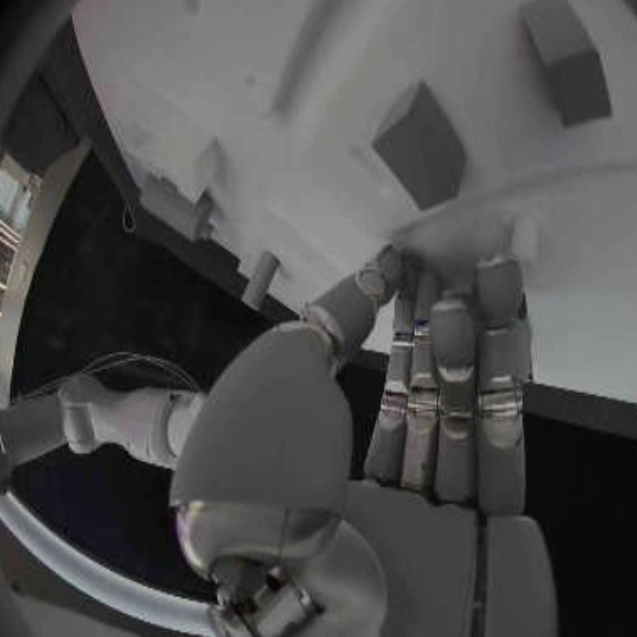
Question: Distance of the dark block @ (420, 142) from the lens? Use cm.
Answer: 4.2

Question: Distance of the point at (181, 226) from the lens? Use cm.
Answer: 17.2

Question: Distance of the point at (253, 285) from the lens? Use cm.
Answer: 17.5

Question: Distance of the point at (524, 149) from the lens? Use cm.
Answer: 3.8

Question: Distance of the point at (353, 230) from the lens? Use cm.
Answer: 12.2

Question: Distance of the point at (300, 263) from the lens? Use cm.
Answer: 17.3

